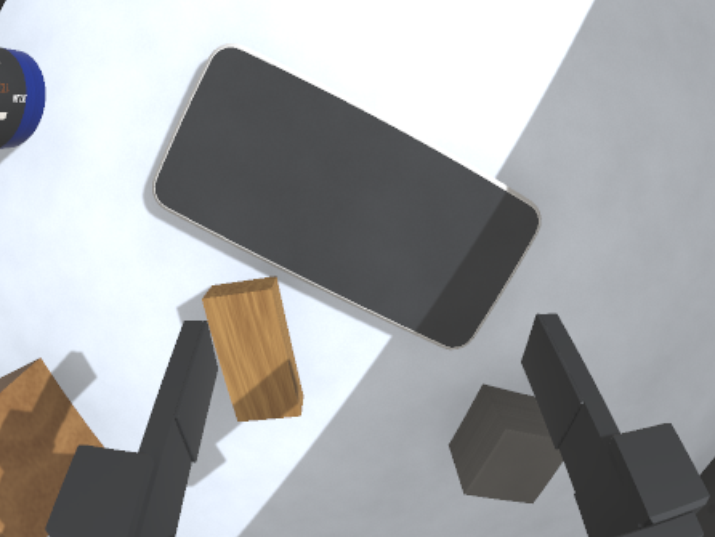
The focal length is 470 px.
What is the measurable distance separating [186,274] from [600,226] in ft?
0.595

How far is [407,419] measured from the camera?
21.5 cm

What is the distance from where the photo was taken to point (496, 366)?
0.208 meters

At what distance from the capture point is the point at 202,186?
0.170 m

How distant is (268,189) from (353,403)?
0.342 feet

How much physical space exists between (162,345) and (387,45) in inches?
6.31

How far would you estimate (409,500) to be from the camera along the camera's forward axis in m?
0.232

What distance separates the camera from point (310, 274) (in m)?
0.183

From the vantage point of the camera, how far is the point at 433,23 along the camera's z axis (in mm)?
163

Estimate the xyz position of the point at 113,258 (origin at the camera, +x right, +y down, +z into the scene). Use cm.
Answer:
(-10.6, -0.3, 18.6)

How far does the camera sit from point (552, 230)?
0.190 metres

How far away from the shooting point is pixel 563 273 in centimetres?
19.6

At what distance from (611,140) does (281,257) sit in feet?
0.488

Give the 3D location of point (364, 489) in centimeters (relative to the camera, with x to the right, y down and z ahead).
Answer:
(0.5, 11.6, 22.8)
